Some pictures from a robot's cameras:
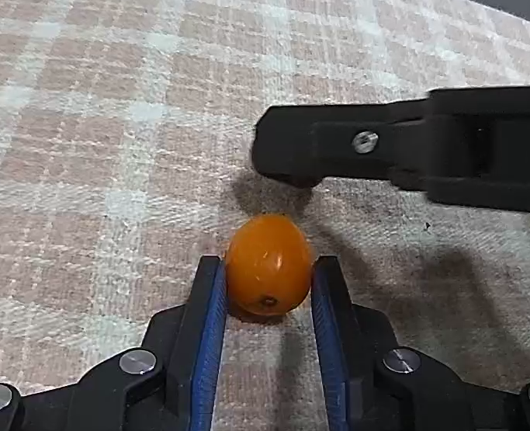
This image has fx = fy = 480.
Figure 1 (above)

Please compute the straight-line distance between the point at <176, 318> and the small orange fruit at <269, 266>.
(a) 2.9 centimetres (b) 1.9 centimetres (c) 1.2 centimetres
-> a
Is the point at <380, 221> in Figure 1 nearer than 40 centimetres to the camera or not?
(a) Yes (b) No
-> a
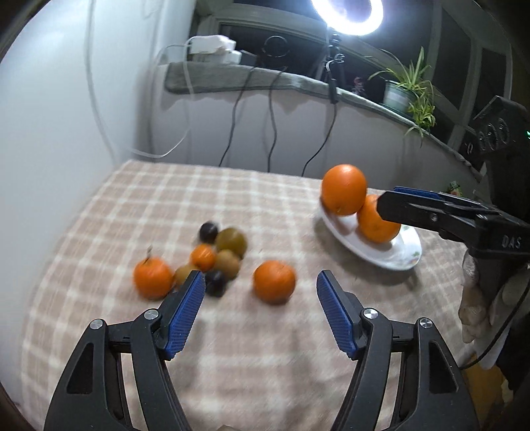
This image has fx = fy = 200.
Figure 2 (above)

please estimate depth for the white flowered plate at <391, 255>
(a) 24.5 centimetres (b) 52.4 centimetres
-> a
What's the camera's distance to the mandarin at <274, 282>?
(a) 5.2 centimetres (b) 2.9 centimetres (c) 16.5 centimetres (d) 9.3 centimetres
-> c
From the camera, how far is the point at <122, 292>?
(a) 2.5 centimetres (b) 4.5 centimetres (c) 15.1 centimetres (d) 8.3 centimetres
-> c
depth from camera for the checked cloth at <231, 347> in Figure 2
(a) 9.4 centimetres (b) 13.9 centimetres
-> b
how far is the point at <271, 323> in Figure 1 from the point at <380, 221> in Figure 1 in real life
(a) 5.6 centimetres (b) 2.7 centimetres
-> a
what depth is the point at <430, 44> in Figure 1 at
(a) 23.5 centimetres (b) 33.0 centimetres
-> a
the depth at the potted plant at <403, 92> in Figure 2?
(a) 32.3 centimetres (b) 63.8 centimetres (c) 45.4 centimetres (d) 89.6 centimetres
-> c
